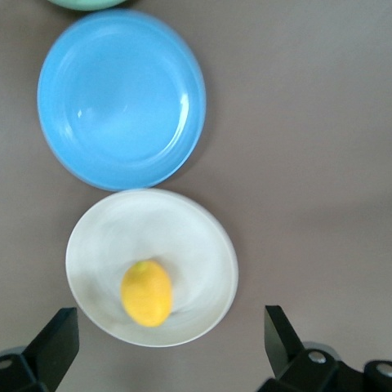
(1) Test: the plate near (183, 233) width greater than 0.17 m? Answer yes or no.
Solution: Yes
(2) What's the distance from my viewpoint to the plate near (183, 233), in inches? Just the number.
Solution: 16.5
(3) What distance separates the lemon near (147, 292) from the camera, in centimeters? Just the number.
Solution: 39.3
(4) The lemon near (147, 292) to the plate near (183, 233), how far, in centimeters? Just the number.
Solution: 8.8
